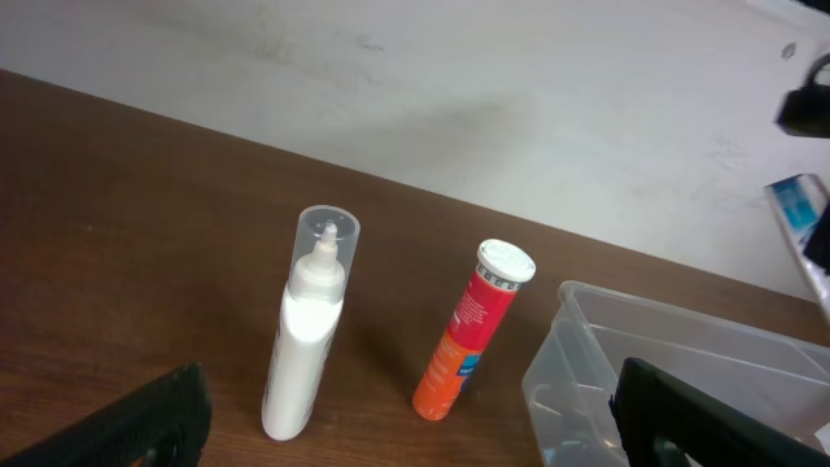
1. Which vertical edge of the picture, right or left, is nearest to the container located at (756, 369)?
right
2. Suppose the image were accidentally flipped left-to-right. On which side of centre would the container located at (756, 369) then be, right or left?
left
